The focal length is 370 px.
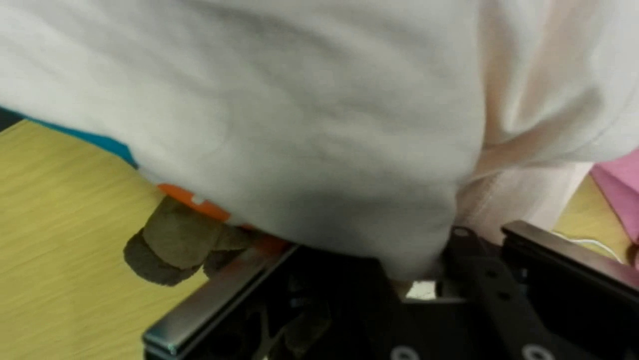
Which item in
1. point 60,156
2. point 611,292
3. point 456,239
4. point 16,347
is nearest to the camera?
point 611,292

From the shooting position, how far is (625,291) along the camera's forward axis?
0.093m

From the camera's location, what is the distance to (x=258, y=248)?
0.114 m

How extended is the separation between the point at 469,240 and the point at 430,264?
0.051 ft

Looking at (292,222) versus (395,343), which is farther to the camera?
(292,222)

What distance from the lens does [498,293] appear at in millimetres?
87

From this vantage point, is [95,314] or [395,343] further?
[95,314]

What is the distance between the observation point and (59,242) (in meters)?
0.202

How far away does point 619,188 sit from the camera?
0.157m

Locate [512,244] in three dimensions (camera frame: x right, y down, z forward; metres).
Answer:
(0.062, 0.020, 0.118)

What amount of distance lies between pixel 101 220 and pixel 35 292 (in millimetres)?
64

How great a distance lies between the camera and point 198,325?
80 mm

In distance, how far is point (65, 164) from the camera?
0.192 meters

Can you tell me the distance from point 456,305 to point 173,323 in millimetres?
67

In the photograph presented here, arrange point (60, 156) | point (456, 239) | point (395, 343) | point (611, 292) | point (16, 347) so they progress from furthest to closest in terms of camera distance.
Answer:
point (16, 347) > point (60, 156) > point (456, 239) > point (611, 292) > point (395, 343)

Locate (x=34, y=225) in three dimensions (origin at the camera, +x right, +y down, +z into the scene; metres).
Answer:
(-0.156, 0.024, 0.200)

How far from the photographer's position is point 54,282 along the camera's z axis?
0.207 m

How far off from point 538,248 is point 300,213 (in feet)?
0.244

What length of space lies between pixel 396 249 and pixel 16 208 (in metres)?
0.206

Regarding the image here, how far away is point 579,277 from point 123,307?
0.710ft

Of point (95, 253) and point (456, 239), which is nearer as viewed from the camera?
point (456, 239)

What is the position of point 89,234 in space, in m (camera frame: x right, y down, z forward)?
(-0.126, 0.029, 0.199)

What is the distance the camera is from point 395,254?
11.7 centimetres
